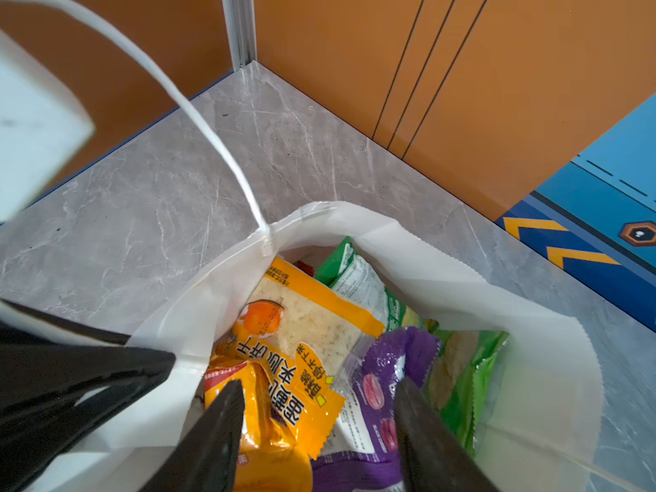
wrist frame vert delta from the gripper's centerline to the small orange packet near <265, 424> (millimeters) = 70 down
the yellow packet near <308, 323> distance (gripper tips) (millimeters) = 86
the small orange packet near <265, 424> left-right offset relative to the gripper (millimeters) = 27 left
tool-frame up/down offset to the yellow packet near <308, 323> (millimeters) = 42 down
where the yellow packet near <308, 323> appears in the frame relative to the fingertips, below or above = above
